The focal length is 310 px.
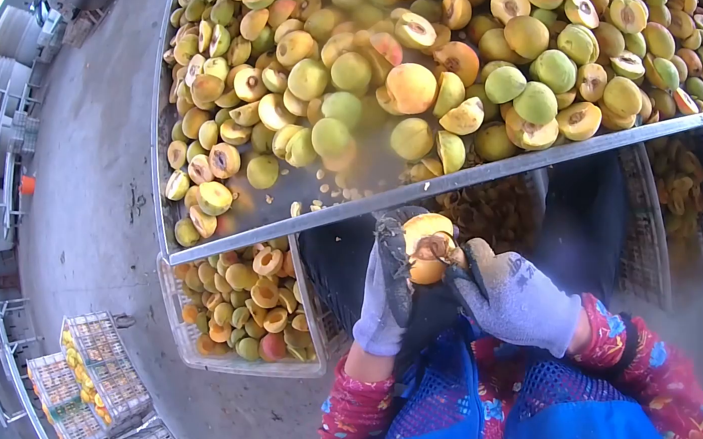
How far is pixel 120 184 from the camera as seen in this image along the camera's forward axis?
1.30 metres

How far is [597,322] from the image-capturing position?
0.702 feet

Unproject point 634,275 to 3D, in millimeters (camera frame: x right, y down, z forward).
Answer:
(728, 154, 538)

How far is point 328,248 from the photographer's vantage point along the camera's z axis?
502mm

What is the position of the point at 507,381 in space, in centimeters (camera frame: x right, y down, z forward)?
(15.9, 17.4, 26.3)

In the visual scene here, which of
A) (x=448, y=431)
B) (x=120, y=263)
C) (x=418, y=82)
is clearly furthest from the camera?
(x=120, y=263)

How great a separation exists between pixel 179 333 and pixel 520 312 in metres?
0.93

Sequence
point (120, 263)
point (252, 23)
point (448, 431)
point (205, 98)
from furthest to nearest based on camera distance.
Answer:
point (120, 263), point (205, 98), point (252, 23), point (448, 431)

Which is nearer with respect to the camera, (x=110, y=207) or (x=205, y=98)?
(x=205, y=98)

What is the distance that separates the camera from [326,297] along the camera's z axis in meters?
0.52

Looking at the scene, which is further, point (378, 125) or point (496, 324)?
point (378, 125)

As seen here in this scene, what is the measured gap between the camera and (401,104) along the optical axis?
37.4 centimetres

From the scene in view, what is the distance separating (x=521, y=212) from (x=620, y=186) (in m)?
0.25

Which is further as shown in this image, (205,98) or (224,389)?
(224,389)

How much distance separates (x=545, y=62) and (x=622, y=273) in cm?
68.7

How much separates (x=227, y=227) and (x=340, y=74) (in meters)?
0.34

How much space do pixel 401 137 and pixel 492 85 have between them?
14.3 cm

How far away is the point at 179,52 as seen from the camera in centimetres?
50.9

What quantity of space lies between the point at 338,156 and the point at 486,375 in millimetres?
345

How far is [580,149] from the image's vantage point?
0.31 metres

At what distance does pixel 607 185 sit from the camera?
358mm

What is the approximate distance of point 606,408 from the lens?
0.15 m

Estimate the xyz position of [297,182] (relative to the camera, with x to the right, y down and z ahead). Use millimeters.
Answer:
(-89, -60, 501)
